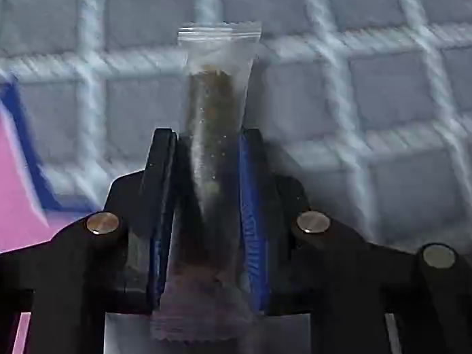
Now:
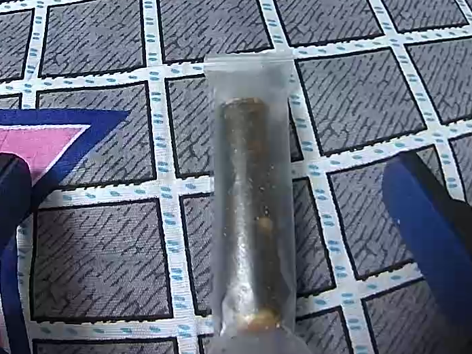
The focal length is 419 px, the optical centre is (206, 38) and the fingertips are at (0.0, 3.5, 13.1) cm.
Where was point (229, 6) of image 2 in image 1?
[308, 94]
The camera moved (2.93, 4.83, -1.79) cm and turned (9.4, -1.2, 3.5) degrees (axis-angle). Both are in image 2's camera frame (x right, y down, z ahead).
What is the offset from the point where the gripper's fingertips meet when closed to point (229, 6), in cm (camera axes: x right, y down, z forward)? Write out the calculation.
Same point in image 1: (308, 94)
Lens distortion: small
Without the rotation = (308, 94) rotated by (-9.4, 1.2, -3.5) degrees = (327, 160)
Shift in y = 160 − 6 = 154 px
Pixels from centre = 160 − 38 = 122 px
Depth = (focal length × move down − pixels from centre × move ahead) / shift = (419 × 4.83 − 122 × (-1.79)) / 154 = (2023.77 − (-218.38)) / 154 = 2242.15 / 154 = 14.6 cm
Right of the camera = (x − centre x) × depth / focal length = (229 − 206) × 14.6 / 419 = 0.8 cm
Down from the camera = (y − centre y) × depth / focal length = (6 − 38) × 14.6 / 419 = -1.1 cm
From the fingertips = (right, down, depth) − fingertips = (0.8, -1.1, 14.6) − (0.0, 3.5, 13.1) = (0.8, -4.6, 1.5) cm
Would the fingertips close on that exact spot? no
